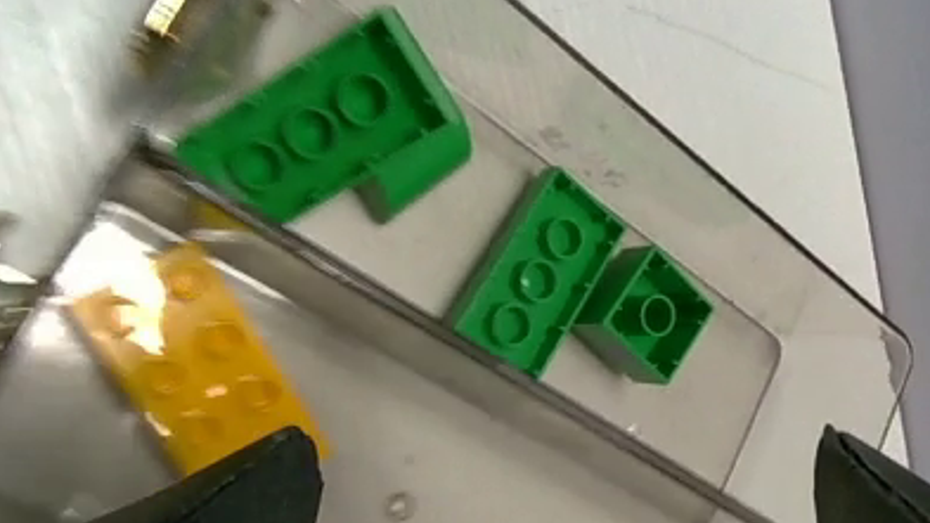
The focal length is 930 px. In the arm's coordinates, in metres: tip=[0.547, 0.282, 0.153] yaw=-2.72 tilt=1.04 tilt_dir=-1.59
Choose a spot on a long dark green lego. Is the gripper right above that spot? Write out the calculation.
Long dark green lego: at (363, 117)
Going straight down, the gripper lands at: (304, 411)
Gap right in the image ≈ 0.003 m
Gap up in the image ≈ 0.074 m
Image right, in the arm's axes = (cos(yaw), sin(yaw)) = (cos(-2.72), sin(-2.72)) = (-0.912, -0.409)
Image up, in the arm's axes = (-sin(yaw), cos(yaw)) = (0.409, -0.912)
Move = gap right * image right + gap up * image up = 0.003 * (-0.912, -0.409) + 0.074 * (0.409, -0.912) = (0.028, -0.069) m
Goal = tip + move = (0.547, 0.282) + (0.028, -0.069) = (0.575, 0.213) m
Distance to move = sqrt(0.028^2 + (-0.069)^2) = 0.074 m
Lined up (within 0.02 m)? 0.074 >= 0.02, so no
